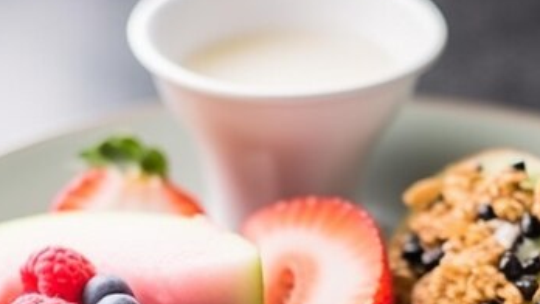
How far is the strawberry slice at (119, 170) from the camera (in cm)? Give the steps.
Opposite edges: (53, 206), (204, 212)
Physical span ≈ 4.6 cm
Apparent span = √((204 - 53)² + (212 - 206)²) = 151 px
Focal length ≈ 1950 px
Depth = focal length × physical span / apparent span = 1950 × 4.6 / 151 = 59.4 cm
